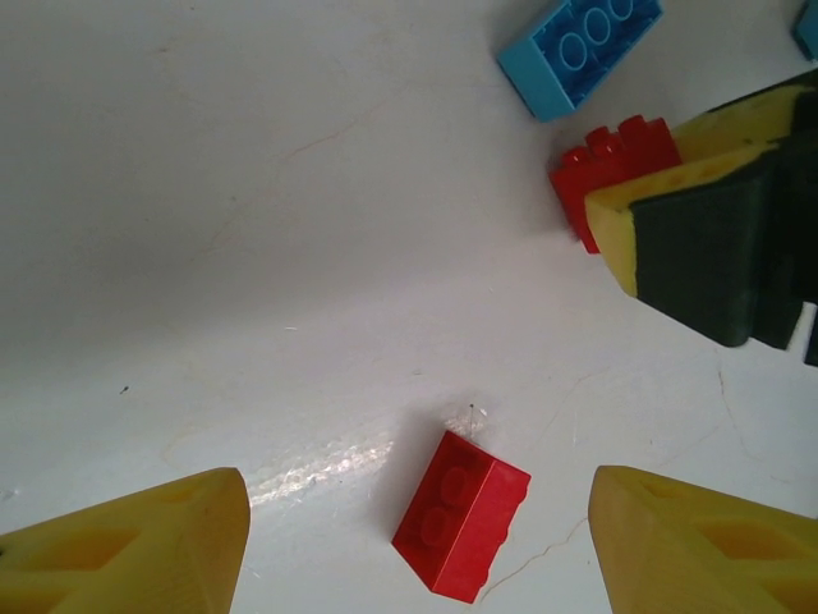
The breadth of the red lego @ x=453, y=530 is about 4 cm.
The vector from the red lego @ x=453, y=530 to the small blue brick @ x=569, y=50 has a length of 18 cm.
